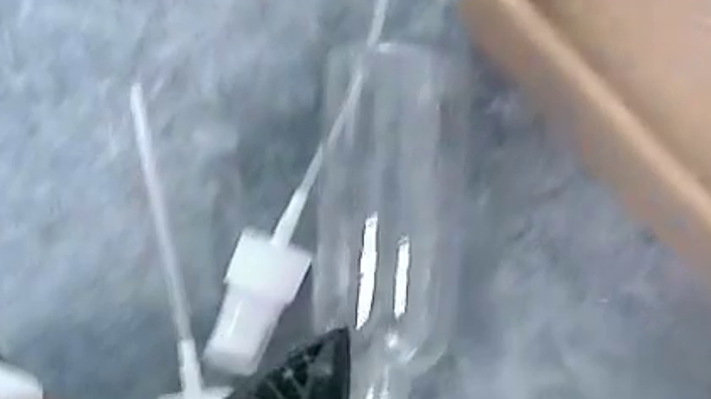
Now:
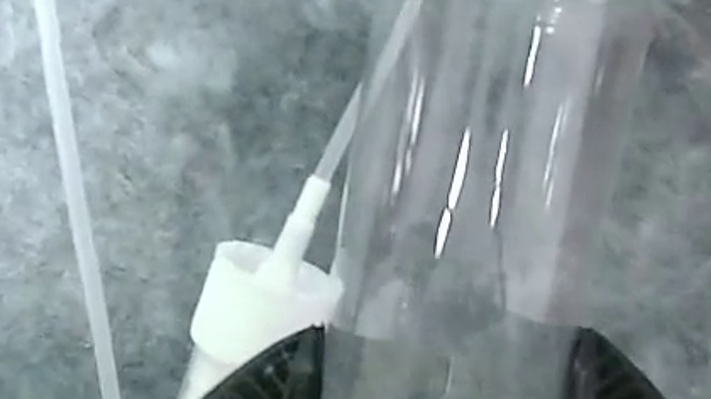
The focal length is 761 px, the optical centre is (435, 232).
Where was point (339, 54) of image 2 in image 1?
[295, 127]
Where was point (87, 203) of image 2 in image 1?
[161, 229]
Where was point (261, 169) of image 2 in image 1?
[258, 196]
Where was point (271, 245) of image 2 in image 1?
[268, 238]
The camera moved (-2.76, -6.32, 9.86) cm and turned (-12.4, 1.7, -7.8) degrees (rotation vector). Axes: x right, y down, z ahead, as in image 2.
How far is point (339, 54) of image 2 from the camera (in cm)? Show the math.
Match in image 1: (295, 127)
Lens distortion: small
Without the rotation = (295, 127) rotated by (12.4, -1.7, 7.8) degrees = (291, -71)
Parallax in y = -71 − 54 = -125 px
Pixels from centre = -71 − 232 = -303 px
Depth = (focal length × move down − pixels from centre × move ahead) ÷ parallax = (761 × (-6.32) − (-303) × 9.86) ÷ (-125) = (-4809.52 − (-2987.58)) ÷ (-125) = -1821.94 ÷ (-125) = 14.6 cm
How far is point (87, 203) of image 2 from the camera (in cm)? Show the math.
Match in image 1: (161, 229)
Lens distortion: small
Without the rotation = (161, 229) rotated by (12.4, -1.7, 7.8) degrees = (141, 20)
Parallax in y = 20 − 203 = -183 px
Pixels from centre = 20 − 232 = -212 px
Depth = (focal length × move down − pixels from centre × move ahead) ÷ parallax = (761 × (-6.32) − (-212) × 9.86) ÷ (-183) = (-4809.52 − (-2090.32)) ÷ (-183) = -2719.2 ÷ (-183) = 14.9 cm
